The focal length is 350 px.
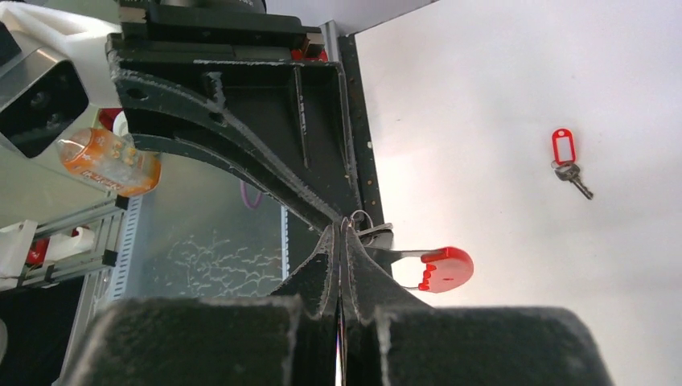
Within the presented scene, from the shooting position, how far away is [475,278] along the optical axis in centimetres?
42.2

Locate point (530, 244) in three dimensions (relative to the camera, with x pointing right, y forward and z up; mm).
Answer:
(223, 413, -62)

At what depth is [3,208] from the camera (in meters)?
1.521

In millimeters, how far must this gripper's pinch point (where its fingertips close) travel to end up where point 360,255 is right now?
43

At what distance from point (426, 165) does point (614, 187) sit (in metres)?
0.225

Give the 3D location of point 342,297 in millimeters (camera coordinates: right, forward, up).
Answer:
(0, 78, -23)

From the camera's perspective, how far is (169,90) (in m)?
0.138

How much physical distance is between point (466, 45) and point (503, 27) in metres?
0.061

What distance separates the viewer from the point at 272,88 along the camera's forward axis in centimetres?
16.9

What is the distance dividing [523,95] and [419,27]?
0.235 metres

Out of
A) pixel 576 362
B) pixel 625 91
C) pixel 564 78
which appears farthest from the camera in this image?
pixel 564 78

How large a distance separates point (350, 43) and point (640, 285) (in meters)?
0.581

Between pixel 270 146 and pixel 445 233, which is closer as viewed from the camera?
pixel 270 146

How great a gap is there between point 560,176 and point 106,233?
0.822 meters

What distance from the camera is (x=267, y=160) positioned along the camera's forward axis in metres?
0.159

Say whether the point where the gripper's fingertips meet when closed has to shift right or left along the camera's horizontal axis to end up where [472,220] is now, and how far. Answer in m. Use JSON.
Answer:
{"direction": "right", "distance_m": 0.169}

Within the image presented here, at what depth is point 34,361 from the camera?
2.200 ft

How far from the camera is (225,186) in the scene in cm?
63.6

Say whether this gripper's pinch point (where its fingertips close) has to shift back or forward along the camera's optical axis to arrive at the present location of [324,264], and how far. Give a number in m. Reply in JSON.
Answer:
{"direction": "back", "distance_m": 0.051}

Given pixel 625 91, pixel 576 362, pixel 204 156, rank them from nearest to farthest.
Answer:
pixel 576 362 < pixel 204 156 < pixel 625 91

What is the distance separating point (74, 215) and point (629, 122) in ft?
3.350

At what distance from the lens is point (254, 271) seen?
53.8 cm

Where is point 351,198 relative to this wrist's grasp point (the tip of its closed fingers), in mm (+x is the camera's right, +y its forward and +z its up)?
(5, 21, 14)

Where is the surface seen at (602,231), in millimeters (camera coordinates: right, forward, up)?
(293, 389, -43)

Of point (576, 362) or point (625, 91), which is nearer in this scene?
point (576, 362)

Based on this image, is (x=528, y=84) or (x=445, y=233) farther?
(x=528, y=84)

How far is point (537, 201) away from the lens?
429 mm
